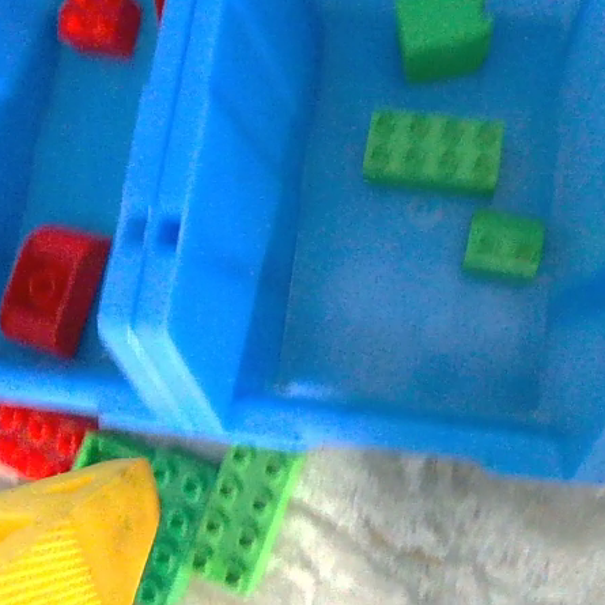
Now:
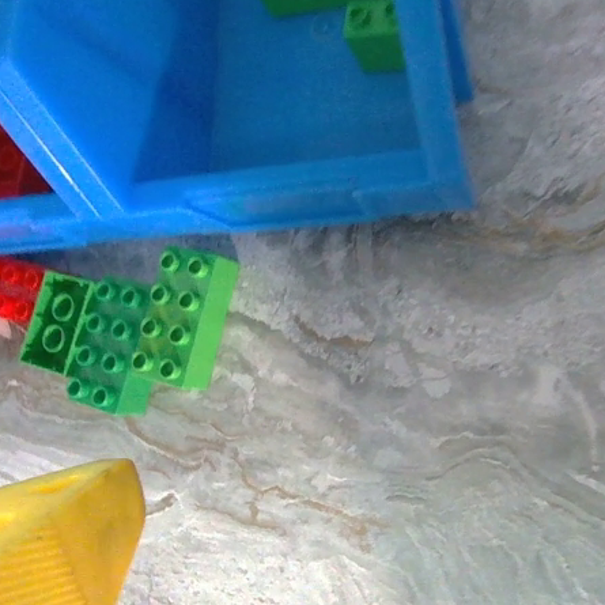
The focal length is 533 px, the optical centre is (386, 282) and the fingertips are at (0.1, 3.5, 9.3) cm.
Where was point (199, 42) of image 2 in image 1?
[290, 211]
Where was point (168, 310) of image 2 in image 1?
[234, 507]
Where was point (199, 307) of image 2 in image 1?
[271, 513]
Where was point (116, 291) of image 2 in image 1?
[174, 475]
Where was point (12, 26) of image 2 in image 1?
[171, 291]
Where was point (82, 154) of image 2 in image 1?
[197, 382]
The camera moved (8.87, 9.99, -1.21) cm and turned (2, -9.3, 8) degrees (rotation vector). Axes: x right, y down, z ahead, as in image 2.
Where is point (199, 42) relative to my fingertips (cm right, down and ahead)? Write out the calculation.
Same point in image 1: (290, 211)
Lens distortion: small
With the camera's turn undone = (290, 211) rotated by (-2, 9.3, -8) degrees = (370, 239)
Disparity in y = 239 − 42 = 197 px
Pixels from centre = 239 − 282 = -43 px
Depth = (focal length × move down − pixels from centre × move ahead) ÷ disparity = (533 × 9.99 − (-43) × (-1.21)) ÷ 197 = (5324.67 − 52.03) ÷ 197 = 5272.64 ÷ 197 = 26.8 cm
Right of the camera ≈ -9.5 cm
Down from the camera ≈ -12.2 cm
Offset = (right, down, depth) − fingertips = (-9.5, -12.2, 26.8) − (0.1, 3.5, 9.3) = (-9.6, -15.7, 17.5) cm
If I closed now, would that point be between the fingertips? no
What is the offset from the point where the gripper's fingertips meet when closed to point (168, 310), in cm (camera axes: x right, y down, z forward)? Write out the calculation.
Same point in image 1: (234, 507)
Lens distortion: small
With the camera's turn undone = (234, 507) rotated by (-2, 9.3, -8) degrees = (356, 536)
Disparity in y = 536 − 310 = 226 px
Pixels from centre = 536 − 282 = 254 px
Depth = (focal length × move down − pixels from centre × move ahead) ÷ disparity = (533 × 9.99 − 254 × (-1.21)) ÷ 226 = (5324.67 − (-307.34)) ÷ 226 = 5632.01 ÷ 226 = 24.9 cm
Right of the camera = (x − centre x) × depth ÷ focal length = (168 − 386) × 24.9 ÷ 533 = -10.2 cm
Down from the camera = (y − centre y) × depth ÷ focal length = (310 − 282) × 24.9 ÷ 533 = 1.3 cm
Offset = (right, down, depth) − fingertips = (-10.2, 1.3, 24.9) − (0.1, 3.5, 9.3) = (-10.3, -2.2, 15.6) cm
If I closed now, would that point be between the fingertips? no
